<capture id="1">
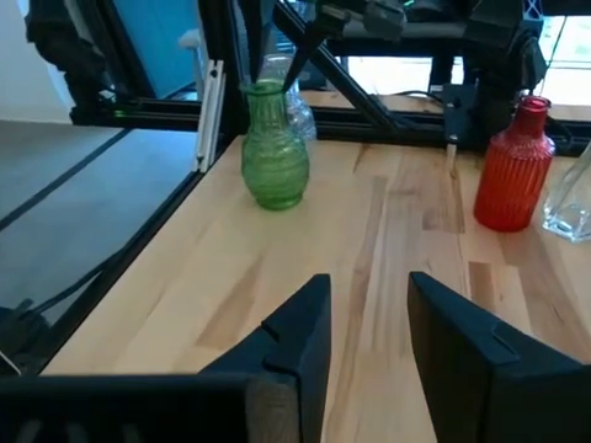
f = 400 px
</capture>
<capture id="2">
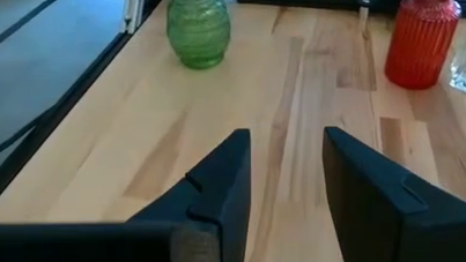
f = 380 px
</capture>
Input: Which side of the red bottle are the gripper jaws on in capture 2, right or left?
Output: Left.
